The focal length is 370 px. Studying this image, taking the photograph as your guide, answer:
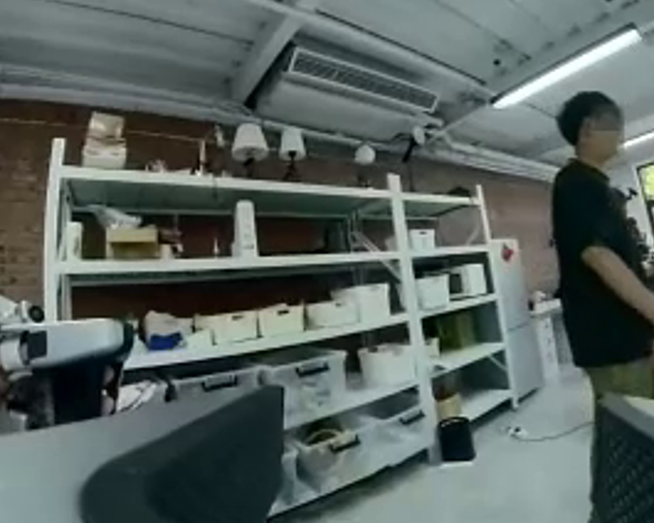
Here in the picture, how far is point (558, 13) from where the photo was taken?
1.918 m

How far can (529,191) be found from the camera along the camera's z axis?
4775mm

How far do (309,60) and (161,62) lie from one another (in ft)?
3.826

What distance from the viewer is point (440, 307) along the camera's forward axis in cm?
263.2

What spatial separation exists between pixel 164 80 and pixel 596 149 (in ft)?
9.904

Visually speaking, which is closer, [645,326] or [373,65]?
[645,326]

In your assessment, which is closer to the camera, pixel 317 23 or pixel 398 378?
pixel 317 23

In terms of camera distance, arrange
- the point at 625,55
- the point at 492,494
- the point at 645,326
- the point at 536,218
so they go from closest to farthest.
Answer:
the point at 645,326, the point at 492,494, the point at 625,55, the point at 536,218

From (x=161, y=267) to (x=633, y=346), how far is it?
6.533 feet

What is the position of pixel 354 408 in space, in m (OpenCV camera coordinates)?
(0.141, 0.912, 2.282)

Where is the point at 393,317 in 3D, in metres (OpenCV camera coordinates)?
(0.431, 0.375, 2.458)

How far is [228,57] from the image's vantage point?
2546mm

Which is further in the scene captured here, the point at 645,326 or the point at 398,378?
the point at 398,378

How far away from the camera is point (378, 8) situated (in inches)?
80.93

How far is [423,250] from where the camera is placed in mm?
2679

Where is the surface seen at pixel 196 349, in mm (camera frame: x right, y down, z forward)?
(-678, 451, 1959)

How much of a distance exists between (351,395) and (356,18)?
242.0 cm

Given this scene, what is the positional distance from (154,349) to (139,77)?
2057 mm

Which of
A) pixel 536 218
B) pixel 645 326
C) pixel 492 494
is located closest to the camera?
pixel 645 326

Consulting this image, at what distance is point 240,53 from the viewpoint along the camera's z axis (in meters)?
2.493

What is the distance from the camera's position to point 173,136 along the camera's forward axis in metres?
2.594

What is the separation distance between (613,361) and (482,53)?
2.548m

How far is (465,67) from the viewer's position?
271.4 centimetres
